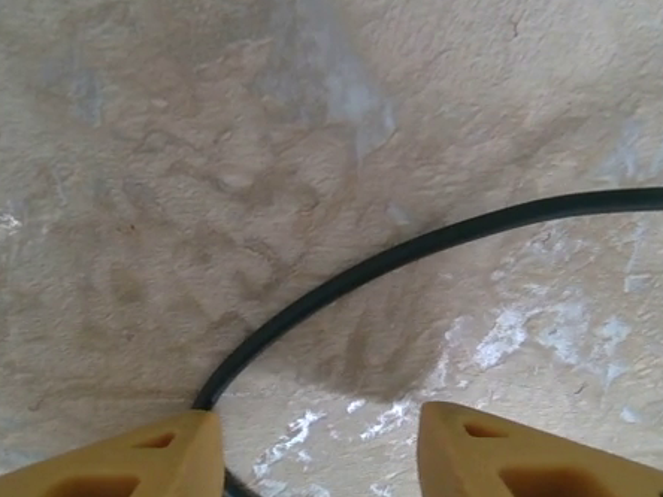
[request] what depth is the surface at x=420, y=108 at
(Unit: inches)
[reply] about 3.2in
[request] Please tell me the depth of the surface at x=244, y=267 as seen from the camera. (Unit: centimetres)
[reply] about 8.7cm
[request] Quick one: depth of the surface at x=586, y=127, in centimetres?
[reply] about 8.7cm
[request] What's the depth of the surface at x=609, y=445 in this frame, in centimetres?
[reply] about 11.6cm
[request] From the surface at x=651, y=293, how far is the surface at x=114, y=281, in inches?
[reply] about 3.5in
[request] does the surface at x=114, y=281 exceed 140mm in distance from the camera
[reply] no
